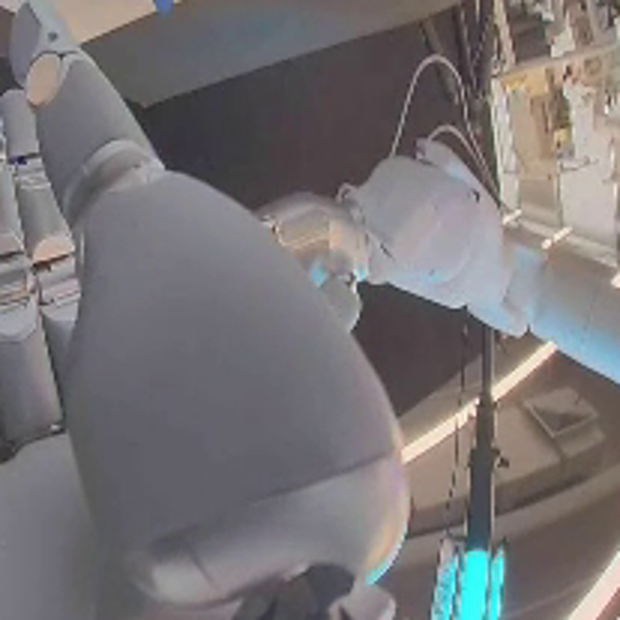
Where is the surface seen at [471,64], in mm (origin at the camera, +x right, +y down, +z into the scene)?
(375, -381, 806)

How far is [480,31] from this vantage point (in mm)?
724

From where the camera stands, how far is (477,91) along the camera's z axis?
784mm

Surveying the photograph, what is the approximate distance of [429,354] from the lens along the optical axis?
61.51 inches

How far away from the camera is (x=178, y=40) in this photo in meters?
0.44

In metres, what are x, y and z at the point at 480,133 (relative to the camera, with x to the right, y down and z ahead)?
(0.375, -0.265, 0.820)

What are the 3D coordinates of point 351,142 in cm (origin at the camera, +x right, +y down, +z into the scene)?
(10.8, -30.1, 93.0)

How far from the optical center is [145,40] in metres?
0.40

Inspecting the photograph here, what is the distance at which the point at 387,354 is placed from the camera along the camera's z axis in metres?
1.49

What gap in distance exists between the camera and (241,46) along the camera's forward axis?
56.1 cm

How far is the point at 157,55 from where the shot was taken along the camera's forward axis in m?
0.47

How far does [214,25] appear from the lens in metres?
0.44
